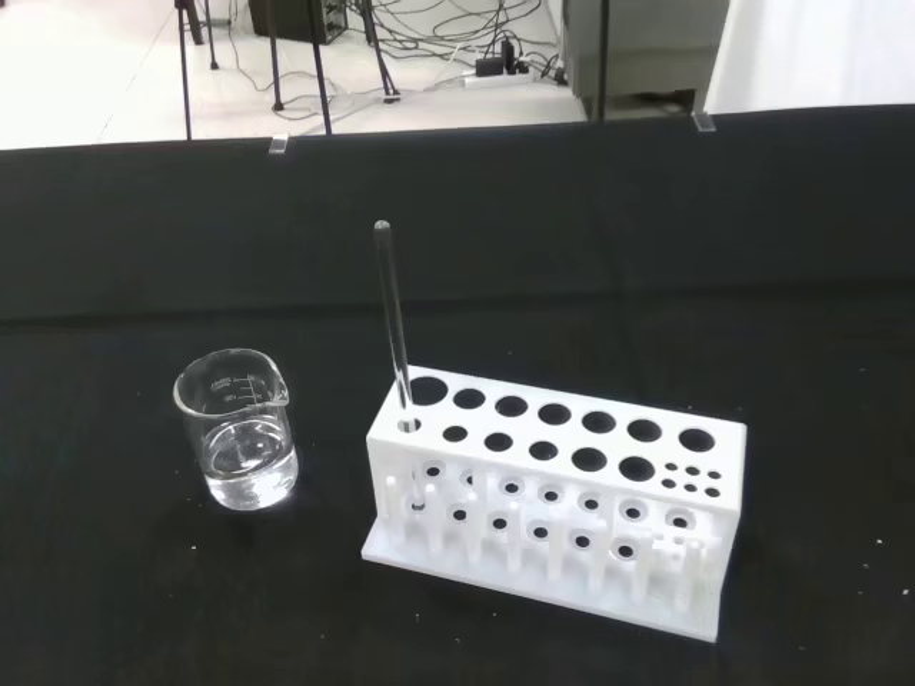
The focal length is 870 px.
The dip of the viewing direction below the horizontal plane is 41°.
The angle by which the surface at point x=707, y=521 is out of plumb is 4°.
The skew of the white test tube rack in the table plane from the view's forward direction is 72°.
